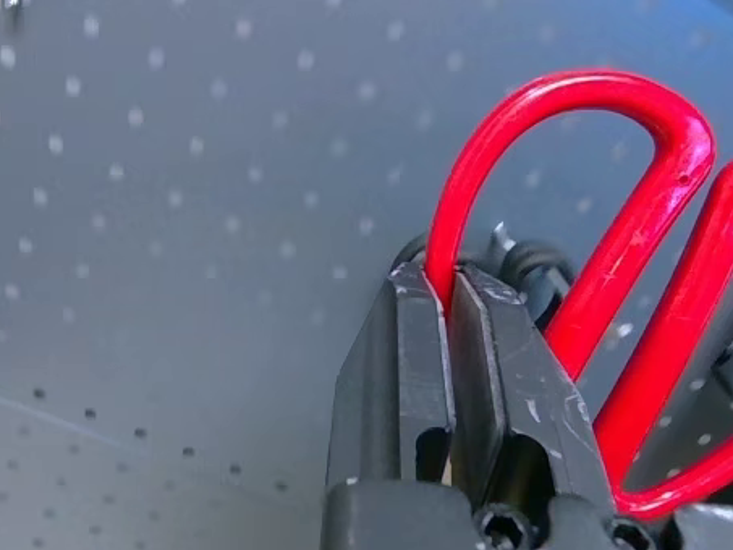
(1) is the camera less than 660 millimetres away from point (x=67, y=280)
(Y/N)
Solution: Y
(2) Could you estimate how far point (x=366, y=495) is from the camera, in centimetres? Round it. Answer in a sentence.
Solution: Looking through the camera, point (x=366, y=495) is about 6 centimetres away.
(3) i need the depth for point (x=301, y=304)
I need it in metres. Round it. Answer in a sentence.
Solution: From the viewpoint of this photo, point (x=301, y=304) is 0.28 metres away.
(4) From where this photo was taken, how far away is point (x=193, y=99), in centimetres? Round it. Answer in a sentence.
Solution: Point (x=193, y=99) lies at roughly 24 centimetres from the camera.
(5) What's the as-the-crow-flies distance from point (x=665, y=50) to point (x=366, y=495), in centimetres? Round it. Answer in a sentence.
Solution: Measured in 3D, the distance from point (x=665, y=50) to point (x=366, y=495) is 22 centimetres.
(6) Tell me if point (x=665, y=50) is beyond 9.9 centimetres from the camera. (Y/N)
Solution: Y
